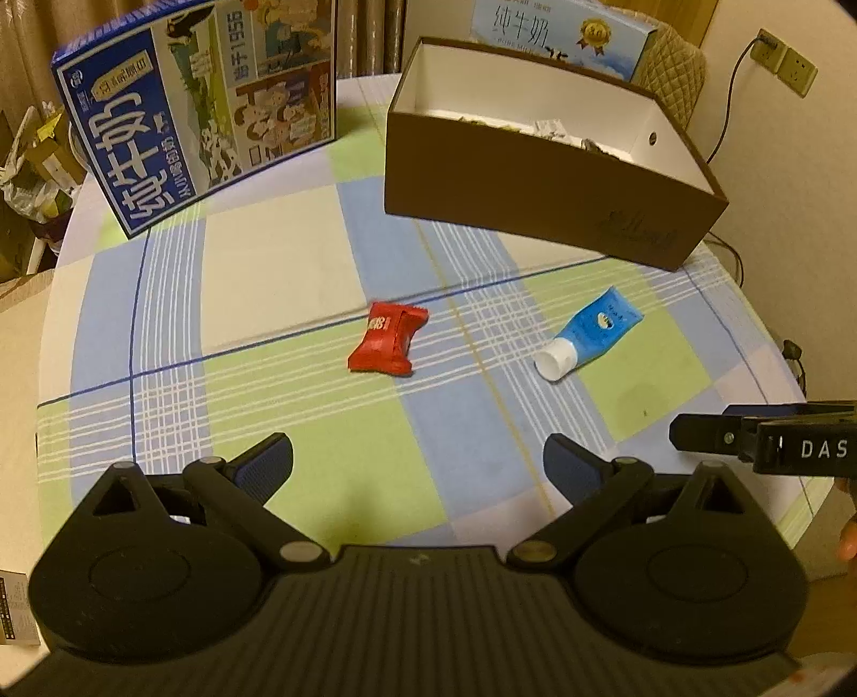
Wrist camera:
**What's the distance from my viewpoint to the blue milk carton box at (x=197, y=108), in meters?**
0.294 m

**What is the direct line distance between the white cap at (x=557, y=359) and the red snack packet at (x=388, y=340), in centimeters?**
12.9 cm

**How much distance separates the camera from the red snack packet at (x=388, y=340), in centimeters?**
29.5 cm

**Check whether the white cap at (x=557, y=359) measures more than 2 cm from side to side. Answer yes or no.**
Yes

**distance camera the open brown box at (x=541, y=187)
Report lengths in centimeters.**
33.3 cm

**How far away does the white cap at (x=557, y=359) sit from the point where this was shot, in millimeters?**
293 mm

